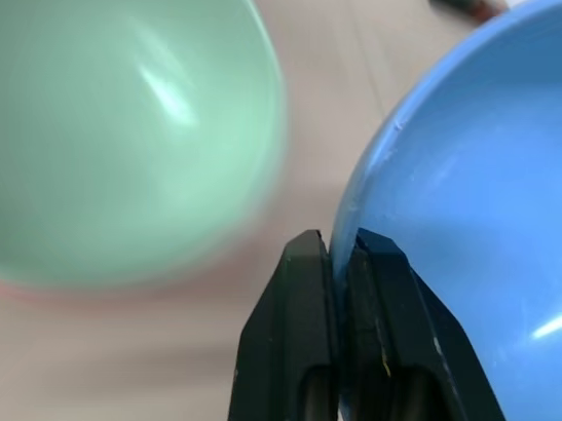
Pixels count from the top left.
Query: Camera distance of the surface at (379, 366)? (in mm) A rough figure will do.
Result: 62 mm.
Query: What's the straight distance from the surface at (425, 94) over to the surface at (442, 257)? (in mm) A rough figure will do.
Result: 65 mm.
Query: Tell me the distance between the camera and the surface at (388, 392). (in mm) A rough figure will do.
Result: 62 mm.
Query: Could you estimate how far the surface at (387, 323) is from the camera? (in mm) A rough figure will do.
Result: 64 mm.
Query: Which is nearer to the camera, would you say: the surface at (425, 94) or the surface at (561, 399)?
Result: The surface at (425, 94).
